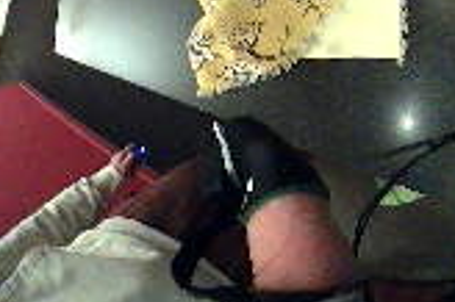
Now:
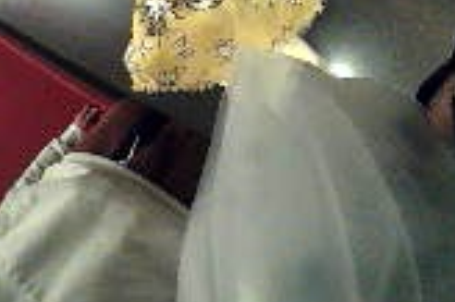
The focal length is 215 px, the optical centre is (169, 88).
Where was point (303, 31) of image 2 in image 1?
out of view
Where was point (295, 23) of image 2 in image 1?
out of view
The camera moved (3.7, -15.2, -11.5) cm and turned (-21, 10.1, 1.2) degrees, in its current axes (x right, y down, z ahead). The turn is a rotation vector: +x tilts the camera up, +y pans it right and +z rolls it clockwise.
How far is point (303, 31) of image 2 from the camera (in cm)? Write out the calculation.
Same point in image 1: out of view, so can't triangulate
Depth: about 27.3 cm
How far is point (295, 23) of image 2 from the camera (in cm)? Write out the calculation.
Same point in image 1: out of view, so can't triangulate
Depth: about 26.6 cm
